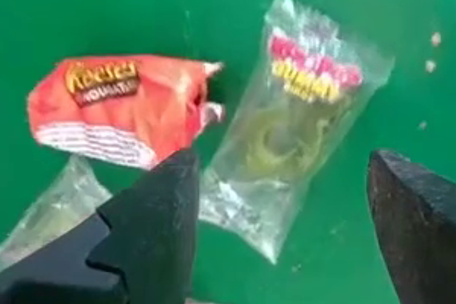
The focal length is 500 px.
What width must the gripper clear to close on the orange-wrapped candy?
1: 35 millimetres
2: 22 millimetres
1
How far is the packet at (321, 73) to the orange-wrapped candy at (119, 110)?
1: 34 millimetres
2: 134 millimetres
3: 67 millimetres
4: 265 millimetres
3
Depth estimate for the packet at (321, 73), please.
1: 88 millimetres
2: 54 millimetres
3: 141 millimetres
3
